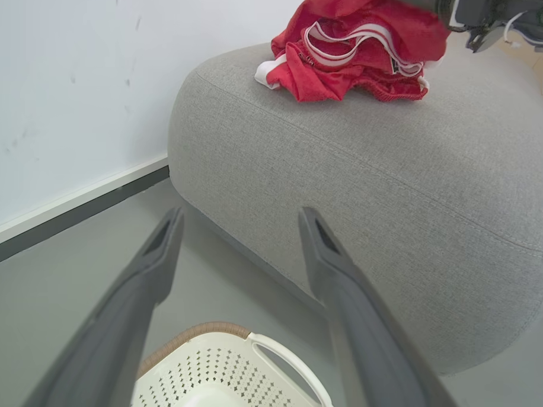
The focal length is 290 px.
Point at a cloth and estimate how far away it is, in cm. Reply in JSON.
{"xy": [361, 40], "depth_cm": 32.2}
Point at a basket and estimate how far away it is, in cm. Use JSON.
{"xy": [211, 369], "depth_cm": 40.5}
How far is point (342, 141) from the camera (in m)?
0.338
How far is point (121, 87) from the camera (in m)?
0.510
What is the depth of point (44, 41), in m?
0.379
